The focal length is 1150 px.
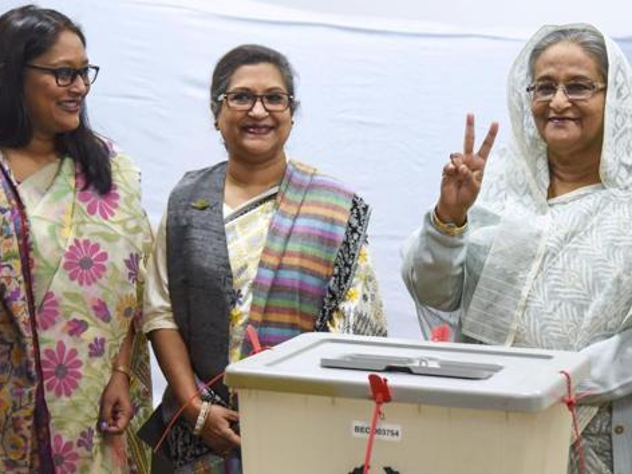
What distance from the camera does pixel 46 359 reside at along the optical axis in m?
2.05

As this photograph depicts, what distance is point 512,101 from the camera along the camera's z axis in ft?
6.88

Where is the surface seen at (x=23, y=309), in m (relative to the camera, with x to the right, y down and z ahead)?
(-0.51, 0.13, 2.00)

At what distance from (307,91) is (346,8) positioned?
46 cm

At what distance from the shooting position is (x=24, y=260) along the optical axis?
2.02m

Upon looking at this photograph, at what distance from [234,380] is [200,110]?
210 cm

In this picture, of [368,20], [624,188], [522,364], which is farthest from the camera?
[368,20]

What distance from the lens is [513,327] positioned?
1.92 meters

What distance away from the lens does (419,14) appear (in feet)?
12.6

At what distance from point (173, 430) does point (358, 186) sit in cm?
145

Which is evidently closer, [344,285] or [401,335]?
[344,285]

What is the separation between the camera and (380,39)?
3.45m

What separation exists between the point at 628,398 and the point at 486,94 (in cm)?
173

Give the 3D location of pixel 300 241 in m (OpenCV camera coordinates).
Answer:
(-0.03, 0.01, 2.12)

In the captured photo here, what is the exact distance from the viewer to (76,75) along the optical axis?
213 cm

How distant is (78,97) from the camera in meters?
2.13

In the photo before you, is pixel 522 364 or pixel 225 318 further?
pixel 225 318

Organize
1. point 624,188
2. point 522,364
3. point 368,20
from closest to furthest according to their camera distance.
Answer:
point 522,364 → point 624,188 → point 368,20

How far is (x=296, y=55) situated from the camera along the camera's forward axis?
3.45 meters

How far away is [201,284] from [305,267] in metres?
0.20

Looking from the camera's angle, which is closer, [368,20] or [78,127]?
[78,127]

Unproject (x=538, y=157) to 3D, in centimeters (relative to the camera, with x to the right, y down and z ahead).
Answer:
(40, -14, 205)

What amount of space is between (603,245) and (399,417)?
68cm
